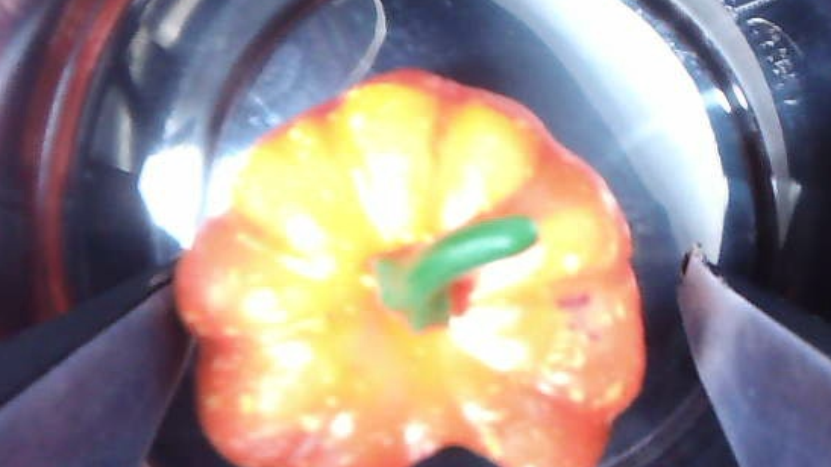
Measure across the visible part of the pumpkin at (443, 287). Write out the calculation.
Real span ≈ 6.7 cm
Opposite edges: (176, 287), (636, 287)
Apparent span = 636 − 176 = 460 px
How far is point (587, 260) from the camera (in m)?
0.098
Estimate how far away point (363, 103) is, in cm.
10.1
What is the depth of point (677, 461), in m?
0.143
